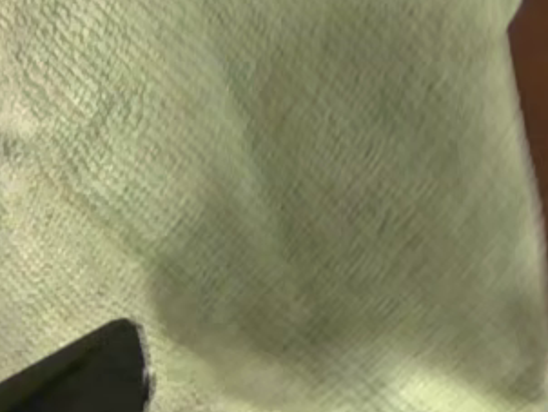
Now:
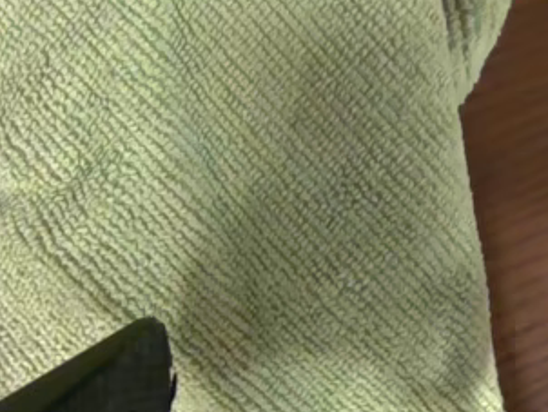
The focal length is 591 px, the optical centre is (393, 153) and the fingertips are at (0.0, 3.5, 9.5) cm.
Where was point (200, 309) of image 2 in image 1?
[236, 247]
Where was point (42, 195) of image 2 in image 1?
[65, 132]
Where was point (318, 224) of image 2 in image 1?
[355, 153]
